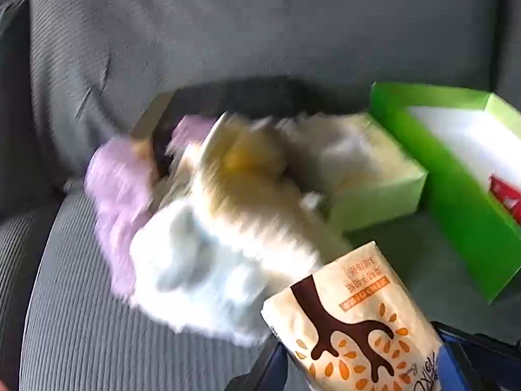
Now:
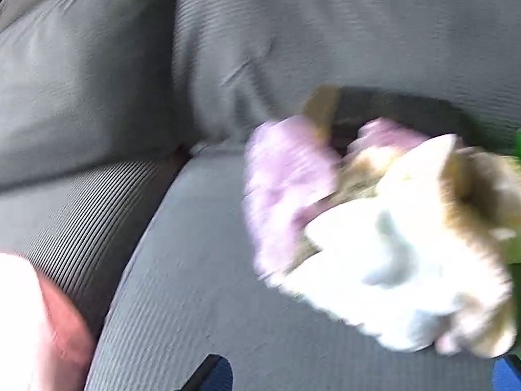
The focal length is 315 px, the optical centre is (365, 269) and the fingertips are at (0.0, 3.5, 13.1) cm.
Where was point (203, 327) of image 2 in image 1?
[86, 361]
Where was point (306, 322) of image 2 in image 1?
[162, 336]
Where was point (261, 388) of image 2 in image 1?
out of view
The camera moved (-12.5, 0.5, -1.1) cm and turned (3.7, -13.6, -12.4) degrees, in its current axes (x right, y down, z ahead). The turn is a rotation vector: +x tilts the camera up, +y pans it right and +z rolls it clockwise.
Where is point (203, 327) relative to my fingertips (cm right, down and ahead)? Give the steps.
Match in image 1: (86, 361)
Lens distortion: too large to triangulate
Depth by eye ≈ 21.7 cm
Right of the camera ≈ -12.6 cm
Down from the camera ≈ 4.5 cm
From the fingertips = (right, down, depth) − fingertips = (-12.6, 4.5, 21.7) − (0.0, 3.5, 13.1) = (-12.6, 1.0, 8.6) cm
Between the fingers? no
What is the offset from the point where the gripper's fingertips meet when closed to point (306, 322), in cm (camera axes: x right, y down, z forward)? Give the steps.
Match in image 1: (162, 336)
Lens distortion: too large to triangulate
Depth by eye ≈ 22.9 cm
Right of the camera ≈ -4.4 cm
Down from the camera ≈ 4.0 cm
From the fingertips = (right, down, depth) − fingertips = (-4.4, 4.0, 22.9) − (0.0, 3.5, 13.1) = (-4.4, 0.5, 9.8) cm
Between the fingers? no
